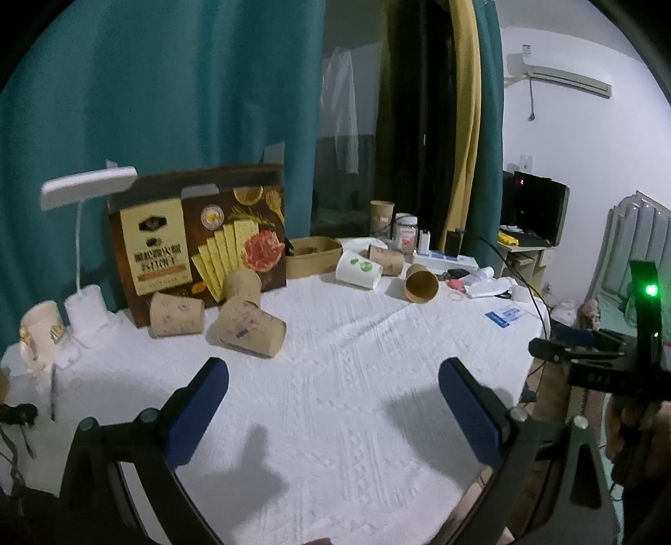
farther from camera (the surface at (x=268, y=388) vs the surface at (x=345, y=164))	The surface at (x=345, y=164).
distance from camera to the surface at (x=370, y=378)	33.2 centimetres.
distance to the surface at (x=357, y=71) minus distance to the surface at (x=342, y=459)	92.6 centimetres.
deeper object, the surface at (x=519, y=177) vs the surface at (x=176, y=376)	The surface at (x=519, y=177).
the surface at (x=345, y=164) to the surface at (x=519, y=177) dist	132.6 centimetres.
d(the surface at (x=370, y=378), the surface at (x=268, y=388))	13.6 centimetres.
